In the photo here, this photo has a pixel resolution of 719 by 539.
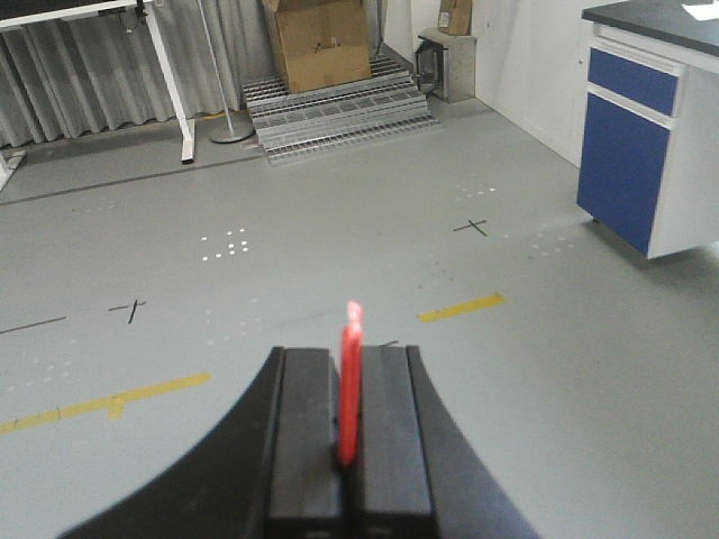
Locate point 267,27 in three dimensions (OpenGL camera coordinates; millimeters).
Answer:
(-462, 1287, -3302)

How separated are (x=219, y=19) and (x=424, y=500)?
3582 mm

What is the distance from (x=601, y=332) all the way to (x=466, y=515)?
1661 mm

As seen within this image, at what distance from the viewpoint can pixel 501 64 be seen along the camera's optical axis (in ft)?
9.568

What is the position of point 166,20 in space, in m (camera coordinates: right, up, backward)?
(-1.039, 1.298, -3.237)

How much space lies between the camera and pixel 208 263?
2.111 m

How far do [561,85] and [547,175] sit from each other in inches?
16.15

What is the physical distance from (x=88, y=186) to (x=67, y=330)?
3.980ft

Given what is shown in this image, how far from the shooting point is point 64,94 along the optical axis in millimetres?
3296

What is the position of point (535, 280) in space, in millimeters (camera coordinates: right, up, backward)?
(614, -118, -1797)

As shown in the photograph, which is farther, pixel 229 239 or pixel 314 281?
pixel 229 239

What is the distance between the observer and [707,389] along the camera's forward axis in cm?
136.2

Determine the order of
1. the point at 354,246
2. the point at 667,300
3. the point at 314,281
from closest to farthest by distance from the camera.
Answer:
the point at 667,300, the point at 314,281, the point at 354,246

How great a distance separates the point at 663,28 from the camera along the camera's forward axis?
1.407 meters

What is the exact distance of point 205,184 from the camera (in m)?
2.713

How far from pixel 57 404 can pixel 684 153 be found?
186.8 centimetres

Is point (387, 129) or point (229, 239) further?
point (387, 129)

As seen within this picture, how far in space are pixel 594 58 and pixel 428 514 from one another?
74.17 inches

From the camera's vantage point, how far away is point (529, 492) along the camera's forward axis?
1.195m

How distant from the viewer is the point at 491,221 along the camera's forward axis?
2119 millimetres

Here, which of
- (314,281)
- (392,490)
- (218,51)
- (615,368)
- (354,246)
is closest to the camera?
(392,490)

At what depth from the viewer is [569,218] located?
207.8 cm

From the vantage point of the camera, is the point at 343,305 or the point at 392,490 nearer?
the point at 392,490
